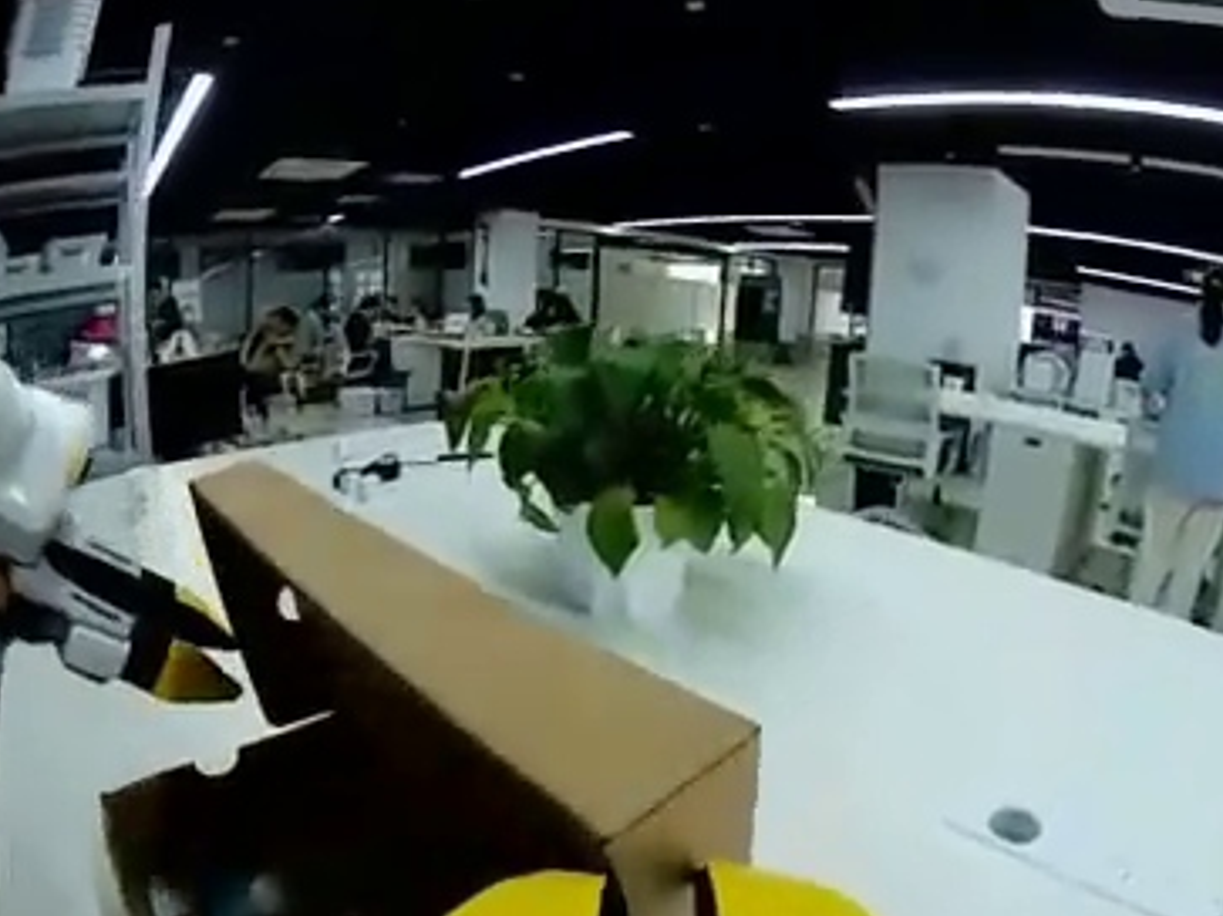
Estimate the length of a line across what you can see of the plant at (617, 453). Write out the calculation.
Physical size ≈ 36.9 cm
Opposite edges: (450, 438), (812, 472)
Size in the image = √((812 − 450)² + (472 − 438)²) = 364 px
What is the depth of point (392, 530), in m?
0.971
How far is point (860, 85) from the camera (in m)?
3.585
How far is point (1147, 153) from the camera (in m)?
3.393
